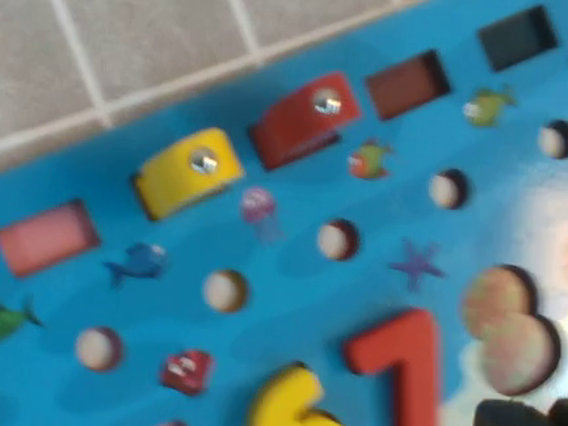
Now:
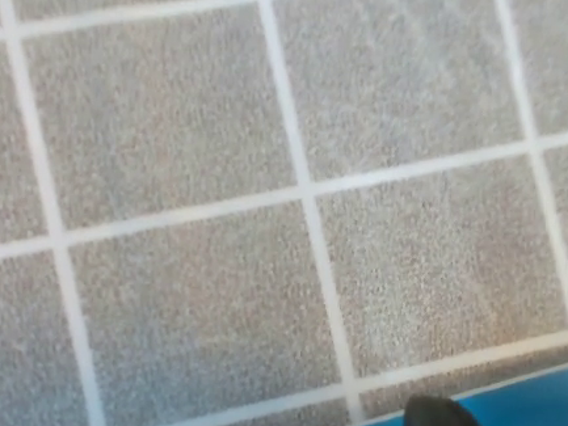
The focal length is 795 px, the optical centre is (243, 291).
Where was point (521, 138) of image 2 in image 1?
out of view
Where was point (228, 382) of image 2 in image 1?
[14, 114]
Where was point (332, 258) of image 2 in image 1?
[74, 21]
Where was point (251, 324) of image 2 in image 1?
[23, 73]
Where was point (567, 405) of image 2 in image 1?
[242, 99]
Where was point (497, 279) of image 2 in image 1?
[194, 24]
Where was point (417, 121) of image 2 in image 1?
out of view
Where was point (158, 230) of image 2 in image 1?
out of view
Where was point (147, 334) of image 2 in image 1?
out of view
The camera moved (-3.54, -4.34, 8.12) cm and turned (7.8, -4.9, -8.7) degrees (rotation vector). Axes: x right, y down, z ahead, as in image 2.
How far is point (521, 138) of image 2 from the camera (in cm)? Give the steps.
Same point in image 1: out of view, so can't triangulate
Depth by eye: about 16.5 cm
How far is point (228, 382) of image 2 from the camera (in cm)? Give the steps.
Same point in image 1: (14, 114)
Lens distortion: small
Corrected for the turn = (14, 114) rotated by (-7.8, 4.9, 8.7) degrees = (110, 201)
Parallax in y = 201 - 382 = -181 px
Pixels from centre = 201 - 291 = -90 px
Depth = (focal length * move down - pixels from centre * move ahead) / parallax = (795 * (-4.34) - (-90) * 8.12) / (-181) = (-3450.3 - (-730.8)) / (-181) = -2719.5 / (-181) = 15.0 cm
